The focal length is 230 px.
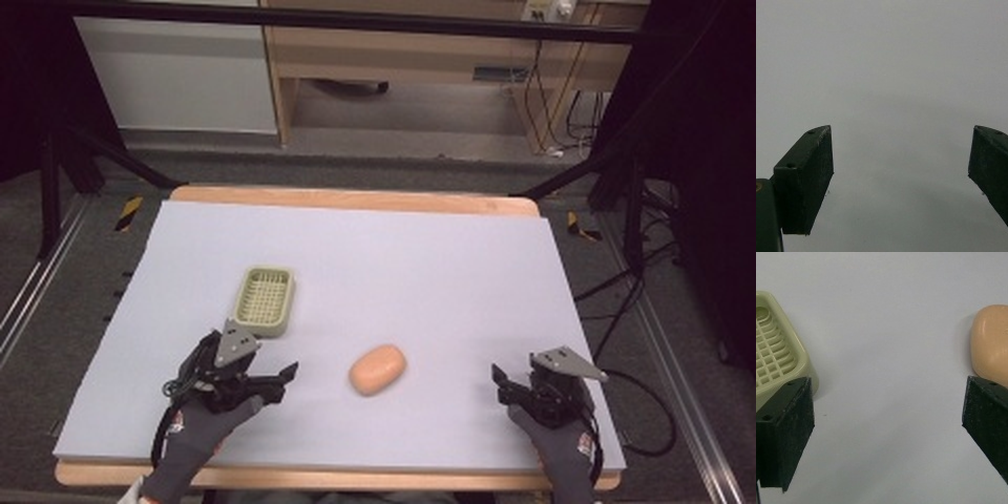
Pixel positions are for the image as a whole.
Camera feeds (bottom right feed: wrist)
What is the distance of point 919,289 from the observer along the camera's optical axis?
0.274m

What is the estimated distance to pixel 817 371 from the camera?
0.653 feet

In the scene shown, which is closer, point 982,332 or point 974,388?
point 974,388

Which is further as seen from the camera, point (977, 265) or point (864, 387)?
point (977, 265)

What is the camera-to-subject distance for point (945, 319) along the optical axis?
0.244 metres

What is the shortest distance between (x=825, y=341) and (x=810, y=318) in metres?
0.040

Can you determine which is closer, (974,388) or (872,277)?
(974,388)

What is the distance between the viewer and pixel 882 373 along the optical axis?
0.200m

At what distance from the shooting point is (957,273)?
0.970 feet

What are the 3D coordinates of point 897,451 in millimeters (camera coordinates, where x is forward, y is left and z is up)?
(161, -10, -51)

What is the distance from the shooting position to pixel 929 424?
17.4 cm

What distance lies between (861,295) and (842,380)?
0.121 m

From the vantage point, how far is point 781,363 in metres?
0.181

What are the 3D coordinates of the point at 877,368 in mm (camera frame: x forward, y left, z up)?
(203, 5, 8)

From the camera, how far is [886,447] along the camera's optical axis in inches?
6.38

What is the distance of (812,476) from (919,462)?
0.238ft

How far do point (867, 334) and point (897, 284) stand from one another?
0.308 ft
